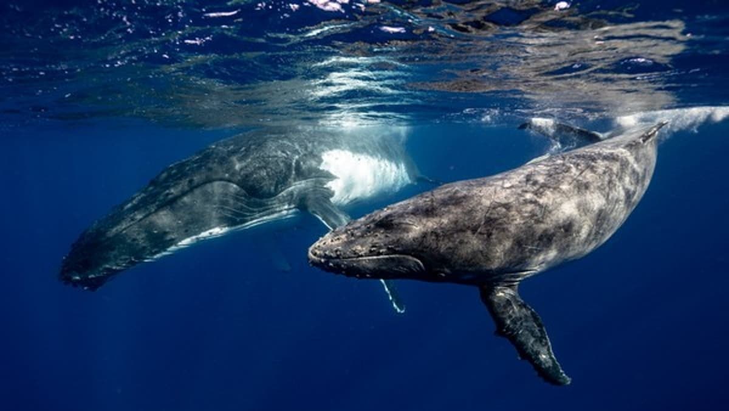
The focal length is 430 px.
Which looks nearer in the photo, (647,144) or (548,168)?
(548,168)

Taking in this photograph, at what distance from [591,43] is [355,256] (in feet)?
38.4

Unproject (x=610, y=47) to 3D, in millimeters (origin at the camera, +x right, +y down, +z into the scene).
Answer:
(7193, -4615, 12539)

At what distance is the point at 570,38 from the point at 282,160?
8.41m

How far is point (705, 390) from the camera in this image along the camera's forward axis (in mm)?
44000

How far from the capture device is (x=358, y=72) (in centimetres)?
1554

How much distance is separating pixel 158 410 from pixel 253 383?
8.27 m

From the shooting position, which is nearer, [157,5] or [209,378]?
[157,5]

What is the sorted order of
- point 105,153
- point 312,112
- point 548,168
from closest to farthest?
point 548,168, point 312,112, point 105,153

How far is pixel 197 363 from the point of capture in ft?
116

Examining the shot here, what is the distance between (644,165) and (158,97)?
64.7 feet

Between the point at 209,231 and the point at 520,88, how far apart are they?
49.2 feet

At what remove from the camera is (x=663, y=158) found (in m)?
76.9

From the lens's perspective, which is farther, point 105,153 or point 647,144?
point 105,153

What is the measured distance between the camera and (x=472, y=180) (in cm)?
473

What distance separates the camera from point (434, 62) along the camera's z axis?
1416 centimetres

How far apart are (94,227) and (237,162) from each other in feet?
10.1

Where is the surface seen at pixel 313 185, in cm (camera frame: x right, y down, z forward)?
(-128, -51, 1078)

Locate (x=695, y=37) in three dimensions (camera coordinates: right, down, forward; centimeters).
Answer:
(890, -452, 1152)

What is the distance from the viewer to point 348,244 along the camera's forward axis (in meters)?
3.81

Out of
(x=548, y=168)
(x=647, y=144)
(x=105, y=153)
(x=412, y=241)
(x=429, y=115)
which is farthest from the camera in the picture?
(x=105, y=153)

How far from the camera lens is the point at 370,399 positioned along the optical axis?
33812 mm

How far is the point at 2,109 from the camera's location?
22.5m
